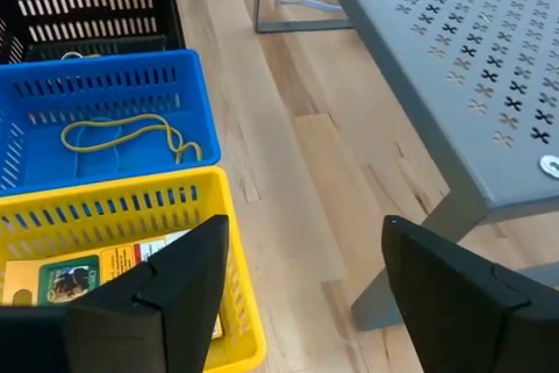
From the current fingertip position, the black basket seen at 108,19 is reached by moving 0.165 meters to the left, 0.060 meters up and 0.288 meters forward.
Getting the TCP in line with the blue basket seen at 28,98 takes 0.191 meters to the left and 0.004 meters up.
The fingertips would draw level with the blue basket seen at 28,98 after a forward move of 0.183 meters.
